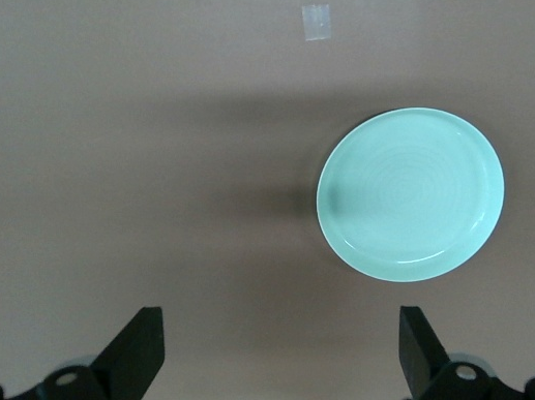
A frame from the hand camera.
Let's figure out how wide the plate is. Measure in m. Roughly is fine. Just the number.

0.18

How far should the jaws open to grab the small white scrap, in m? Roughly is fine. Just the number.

0.02

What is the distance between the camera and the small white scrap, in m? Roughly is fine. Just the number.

0.36

